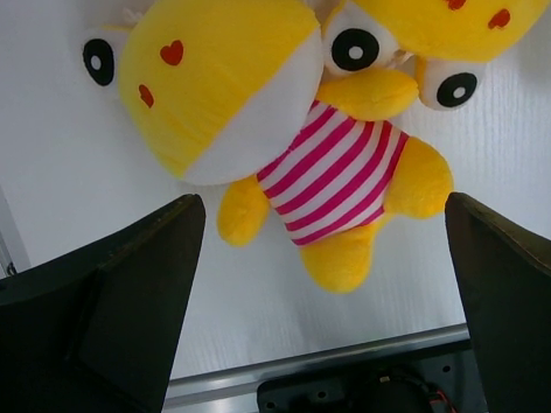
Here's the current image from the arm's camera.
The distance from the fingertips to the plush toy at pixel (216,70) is 3.3 inches.
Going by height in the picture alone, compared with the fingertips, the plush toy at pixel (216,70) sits higher.
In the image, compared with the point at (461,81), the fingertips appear lower.
